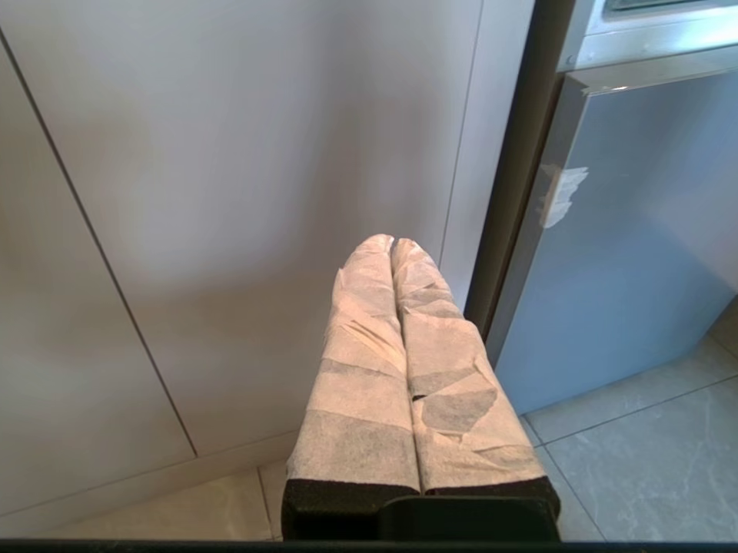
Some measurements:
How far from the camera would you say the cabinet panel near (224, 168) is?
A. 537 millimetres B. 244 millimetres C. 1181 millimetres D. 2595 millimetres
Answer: A
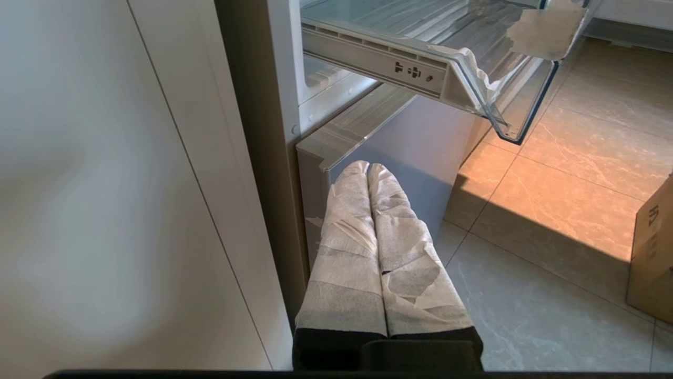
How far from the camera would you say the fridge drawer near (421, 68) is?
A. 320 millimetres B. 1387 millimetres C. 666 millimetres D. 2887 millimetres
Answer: A
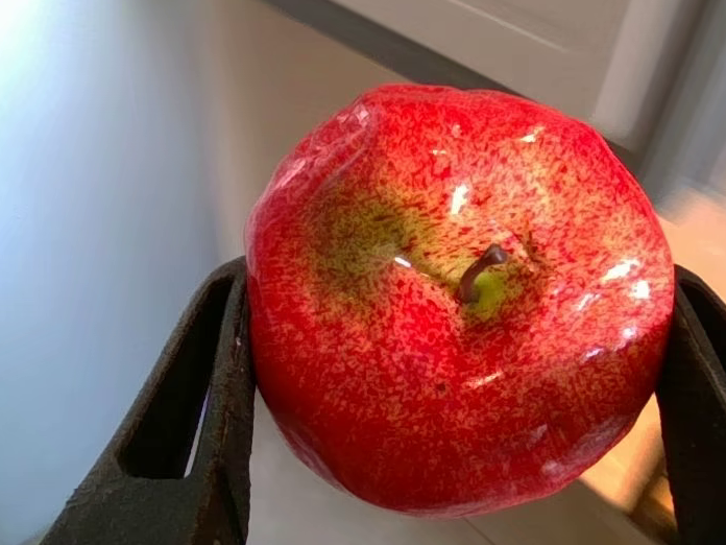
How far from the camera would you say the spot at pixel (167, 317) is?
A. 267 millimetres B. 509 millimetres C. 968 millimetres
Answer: C
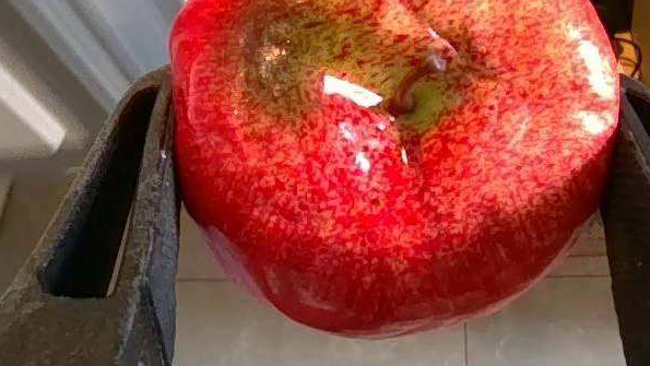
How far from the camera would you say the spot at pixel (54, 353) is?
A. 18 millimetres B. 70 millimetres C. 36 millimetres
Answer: B
